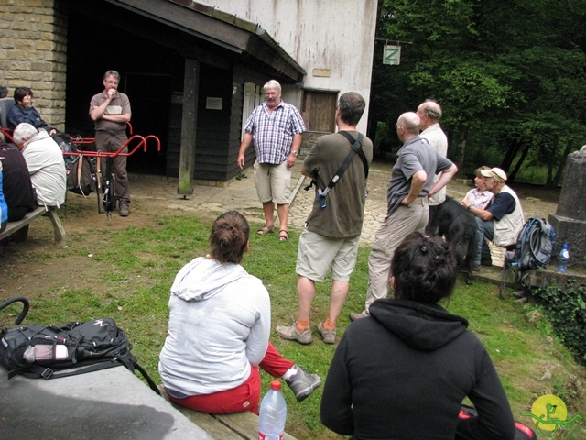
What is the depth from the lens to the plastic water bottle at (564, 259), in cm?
617.2
